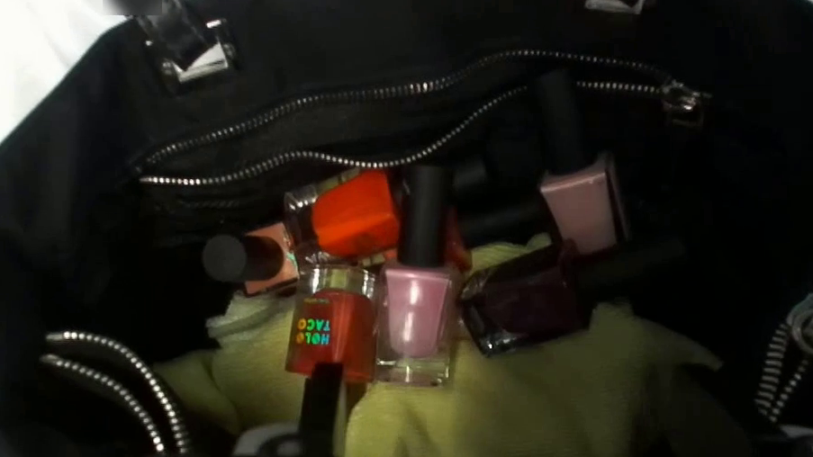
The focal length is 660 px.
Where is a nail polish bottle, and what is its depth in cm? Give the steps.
Position in the image: (421, 278)
Opposite edges: (413, 384), (425, 165)
Size in pixels = sqrt((425 - 413)^2 + (384 - 165)^2) = 219 px
True size: about 7.9 cm
Depth = focal length * true size / size in pixels = 660 * 7.9 / 219 = 23.8 cm
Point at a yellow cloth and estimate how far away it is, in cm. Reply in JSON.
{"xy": [533, 426], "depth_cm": 24.5}
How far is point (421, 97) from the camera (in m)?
0.22
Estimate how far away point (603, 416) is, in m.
0.25
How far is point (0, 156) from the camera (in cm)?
18.0
